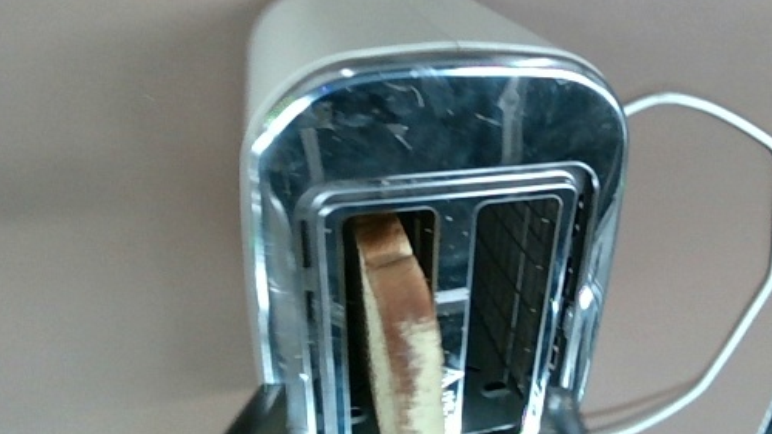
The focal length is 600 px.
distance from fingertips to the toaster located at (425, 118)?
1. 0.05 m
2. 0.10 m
2
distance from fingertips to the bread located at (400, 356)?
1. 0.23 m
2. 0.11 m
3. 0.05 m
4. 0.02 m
3
